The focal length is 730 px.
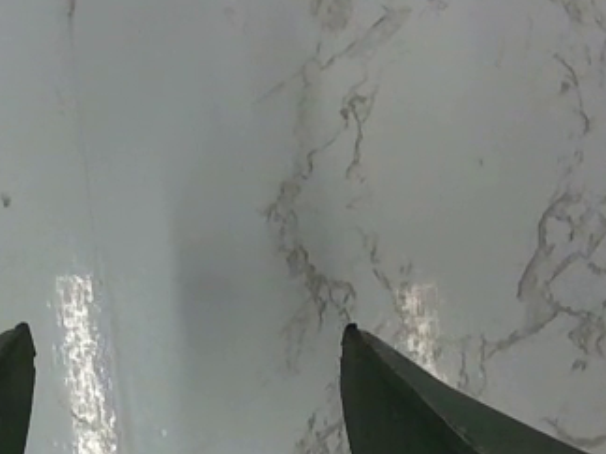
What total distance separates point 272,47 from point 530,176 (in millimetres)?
85

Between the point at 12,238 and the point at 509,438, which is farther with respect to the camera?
the point at 12,238

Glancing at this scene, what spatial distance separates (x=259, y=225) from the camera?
0.223 meters

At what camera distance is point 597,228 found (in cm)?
22.6

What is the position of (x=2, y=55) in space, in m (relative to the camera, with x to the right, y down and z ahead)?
(-0.095, -0.055, 0.222)

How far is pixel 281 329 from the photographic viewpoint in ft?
0.730

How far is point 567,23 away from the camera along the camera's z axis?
0.227 metres

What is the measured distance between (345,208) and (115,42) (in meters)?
0.088

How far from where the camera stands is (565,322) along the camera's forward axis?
0.225 meters

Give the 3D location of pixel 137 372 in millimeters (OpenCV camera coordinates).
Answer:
(-51, 45, 221)

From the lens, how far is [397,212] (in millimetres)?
224

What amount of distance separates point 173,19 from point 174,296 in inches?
3.36

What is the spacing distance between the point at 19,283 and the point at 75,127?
2.05 inches

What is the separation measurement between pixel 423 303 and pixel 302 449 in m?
0.057

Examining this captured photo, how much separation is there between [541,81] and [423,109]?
3.5 cm

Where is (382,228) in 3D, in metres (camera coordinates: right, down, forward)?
(0.023, 0.001, 0.224)

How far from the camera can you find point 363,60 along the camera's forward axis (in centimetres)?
22.5

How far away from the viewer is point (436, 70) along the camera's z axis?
226mm

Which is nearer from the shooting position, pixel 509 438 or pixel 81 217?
pixel 509 438

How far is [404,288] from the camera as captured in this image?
224mm

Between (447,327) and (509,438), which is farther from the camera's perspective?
(447,327)
